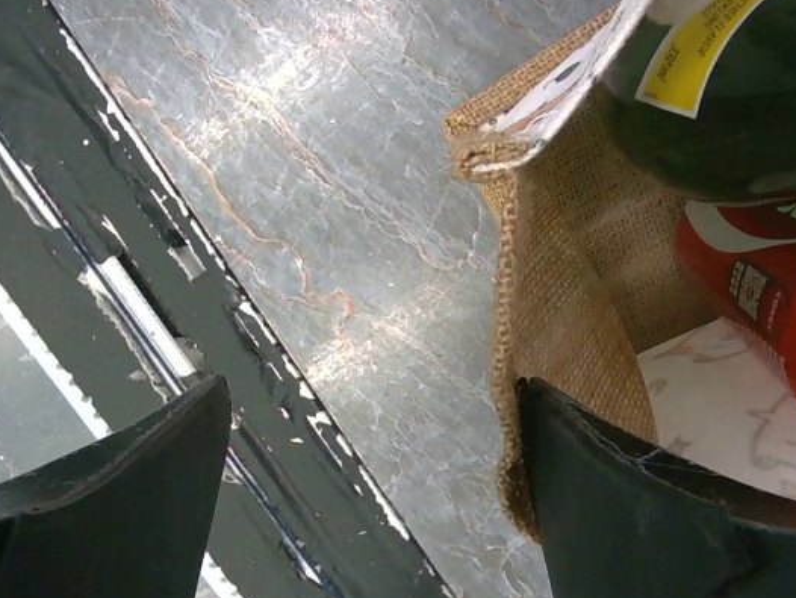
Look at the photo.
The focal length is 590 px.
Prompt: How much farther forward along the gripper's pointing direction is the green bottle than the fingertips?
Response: 0.025 m

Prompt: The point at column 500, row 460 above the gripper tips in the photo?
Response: no

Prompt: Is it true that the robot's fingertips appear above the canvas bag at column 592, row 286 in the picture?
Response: no

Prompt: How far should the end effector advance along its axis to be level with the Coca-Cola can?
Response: 0.028 m

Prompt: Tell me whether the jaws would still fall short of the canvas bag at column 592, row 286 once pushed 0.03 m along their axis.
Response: yes

